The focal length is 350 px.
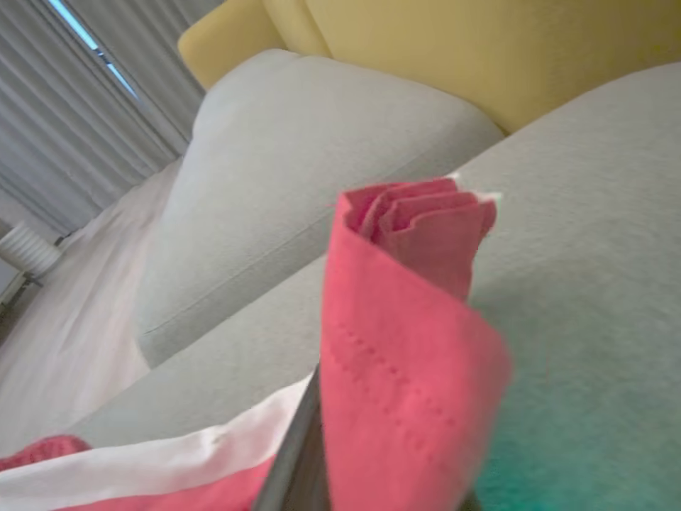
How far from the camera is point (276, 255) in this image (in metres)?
0.422

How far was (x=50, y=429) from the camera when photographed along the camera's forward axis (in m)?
1.092

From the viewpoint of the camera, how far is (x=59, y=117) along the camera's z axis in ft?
9.670

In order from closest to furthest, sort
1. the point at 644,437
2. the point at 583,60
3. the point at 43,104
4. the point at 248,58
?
the point at 644,437 → the point at 583,60 → the point at 248,58 → the point at 43,104

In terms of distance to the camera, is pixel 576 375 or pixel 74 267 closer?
pixel 576 375

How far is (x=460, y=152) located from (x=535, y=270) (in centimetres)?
28.5

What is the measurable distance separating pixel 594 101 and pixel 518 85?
5.61 inches

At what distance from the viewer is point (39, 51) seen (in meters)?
2.724

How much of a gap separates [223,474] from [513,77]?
459 mm

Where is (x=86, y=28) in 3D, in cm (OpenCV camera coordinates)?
(-186.3, -167.2, 273.8)

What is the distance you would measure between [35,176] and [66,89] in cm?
78.4

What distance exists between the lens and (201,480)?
132 mm

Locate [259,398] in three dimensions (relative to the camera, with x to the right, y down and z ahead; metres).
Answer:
(-0.045, 0.080, 0.193)

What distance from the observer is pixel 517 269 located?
0.560ft

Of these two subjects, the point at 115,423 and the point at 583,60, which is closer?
the point at 115,423

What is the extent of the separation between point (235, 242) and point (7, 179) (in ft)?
12.281

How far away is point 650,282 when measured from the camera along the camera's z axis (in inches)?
5.20

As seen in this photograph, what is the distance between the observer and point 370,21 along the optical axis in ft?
2.346

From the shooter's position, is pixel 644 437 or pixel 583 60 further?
pixel 583 60

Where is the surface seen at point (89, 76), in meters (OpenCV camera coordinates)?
(-1.932, -1.376, 2.866)

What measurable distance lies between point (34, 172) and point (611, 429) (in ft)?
13.253

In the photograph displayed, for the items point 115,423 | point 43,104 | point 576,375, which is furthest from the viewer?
point 43,104

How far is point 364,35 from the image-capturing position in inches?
31.29
